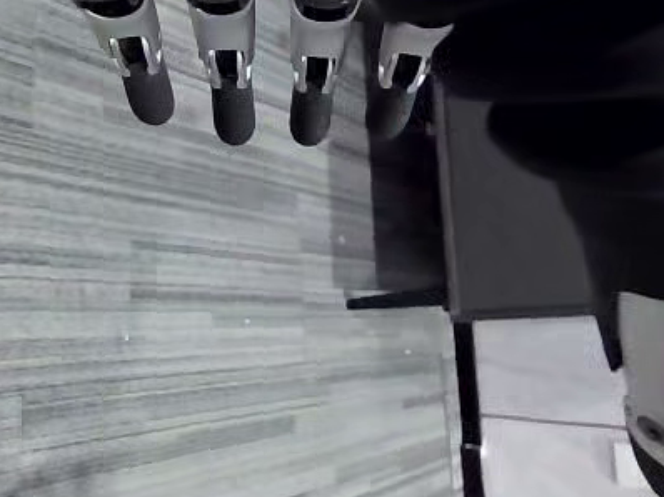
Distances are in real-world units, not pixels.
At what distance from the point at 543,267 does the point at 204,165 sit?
1.639 feet

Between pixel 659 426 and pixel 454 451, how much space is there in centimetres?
101.1

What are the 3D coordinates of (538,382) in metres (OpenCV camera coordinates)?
(0.463, 0.301, 1.163)

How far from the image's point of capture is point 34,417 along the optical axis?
0.50m

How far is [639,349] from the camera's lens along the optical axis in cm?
14.9

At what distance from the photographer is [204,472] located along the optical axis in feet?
2.26

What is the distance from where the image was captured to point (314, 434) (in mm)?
829

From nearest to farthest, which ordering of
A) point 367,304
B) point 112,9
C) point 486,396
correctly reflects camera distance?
point 112,9 < point 367,304 < point 486,396

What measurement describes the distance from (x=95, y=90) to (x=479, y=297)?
610 millimetres

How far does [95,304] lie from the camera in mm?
563

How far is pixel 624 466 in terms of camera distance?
1041mm

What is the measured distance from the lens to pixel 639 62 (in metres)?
0.08

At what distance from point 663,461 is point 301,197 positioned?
0.67 meters

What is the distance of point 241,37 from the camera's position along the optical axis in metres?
0.14

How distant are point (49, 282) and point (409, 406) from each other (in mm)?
700

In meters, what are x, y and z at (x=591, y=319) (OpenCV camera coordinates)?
(0.551, 0.150, 1.094)

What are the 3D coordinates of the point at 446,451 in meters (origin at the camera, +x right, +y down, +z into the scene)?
(0.236, 0.418, 1.075)

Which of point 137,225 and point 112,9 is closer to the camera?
point 112,9

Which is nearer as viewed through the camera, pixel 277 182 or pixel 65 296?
pixel 65 296

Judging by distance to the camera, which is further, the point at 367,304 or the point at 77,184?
the point at 367,304

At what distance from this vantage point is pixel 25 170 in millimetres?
530

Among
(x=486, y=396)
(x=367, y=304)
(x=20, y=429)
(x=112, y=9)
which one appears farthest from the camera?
(x=486, y=396)

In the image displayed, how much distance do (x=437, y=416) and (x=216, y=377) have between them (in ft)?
1.81
